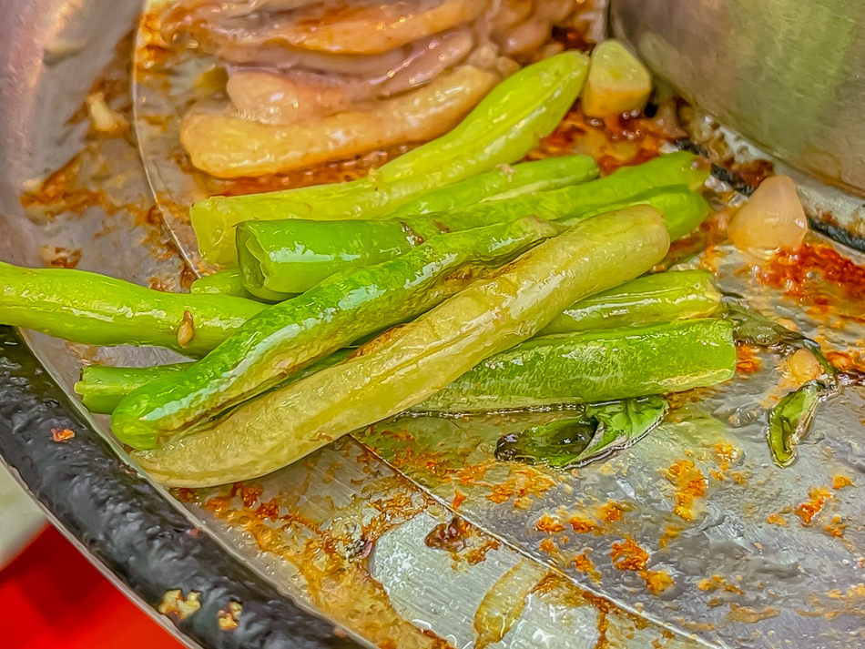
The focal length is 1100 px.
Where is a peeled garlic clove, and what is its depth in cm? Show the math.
Pixel: (770, 219)
Endpoints: (746, 251), (795, 184)
Size in pixels = √((795 − 746)² + (251 − 184)²) = 83 px
True size ≈ 1.4 cm
Depth = focal length × true size ÷ size in pixels = 1100 × 1.4 ÷ 83 = 18.6 cm
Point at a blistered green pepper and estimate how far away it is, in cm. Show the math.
Pixel: (414, 356)
Endpoints: (167, 483), (662, 225)
Size in pixels = √((662 − 167)² + (483 − 225)²) = 558 px
True size ≈ 7.2 cm
Depth = focal length × true size ÷ size in pixels = 1100 × 7.2 ÷ 558 = 14.2 cm
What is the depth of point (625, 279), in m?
0.155
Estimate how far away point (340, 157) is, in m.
0.185
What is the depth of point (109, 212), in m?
0.175
